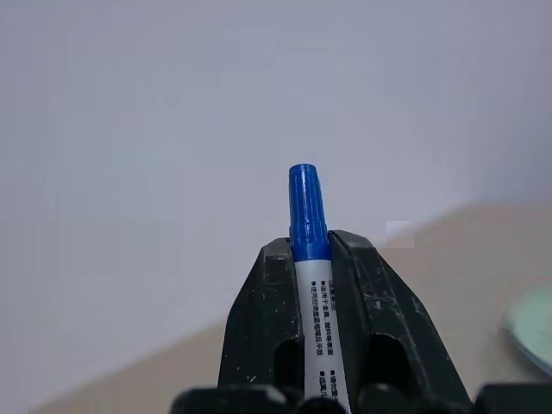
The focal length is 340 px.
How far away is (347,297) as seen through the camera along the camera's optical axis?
0.236 feet

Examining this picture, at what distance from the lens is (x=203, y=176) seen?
51.2 centimetres

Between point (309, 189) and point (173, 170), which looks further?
point (173, 170)

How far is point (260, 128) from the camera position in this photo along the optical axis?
53.8cm

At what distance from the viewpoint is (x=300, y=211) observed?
103mm

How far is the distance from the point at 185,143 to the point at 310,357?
1.503 feet

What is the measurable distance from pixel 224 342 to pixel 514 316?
406 mm

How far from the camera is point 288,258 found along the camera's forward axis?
0.262ft

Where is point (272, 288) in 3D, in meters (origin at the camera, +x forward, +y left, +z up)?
(0.069, 0.001, -0.016)

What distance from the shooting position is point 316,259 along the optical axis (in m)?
0.091

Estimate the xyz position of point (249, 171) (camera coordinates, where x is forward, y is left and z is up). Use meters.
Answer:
(0.538, 0.041, 0.060)

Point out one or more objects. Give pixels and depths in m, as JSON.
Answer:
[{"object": "marker", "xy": [308, 216], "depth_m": 0.101}]

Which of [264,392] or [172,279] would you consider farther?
[172,279]

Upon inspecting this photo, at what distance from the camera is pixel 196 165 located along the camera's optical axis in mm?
506

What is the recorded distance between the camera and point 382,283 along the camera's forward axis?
0.069 metres

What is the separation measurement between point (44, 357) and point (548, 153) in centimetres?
115.1

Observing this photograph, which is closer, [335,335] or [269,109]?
[335,335]
